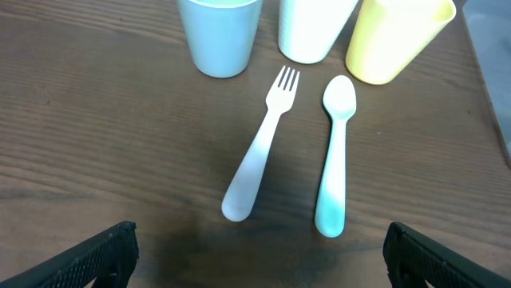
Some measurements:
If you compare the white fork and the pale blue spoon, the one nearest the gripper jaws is the white fork.
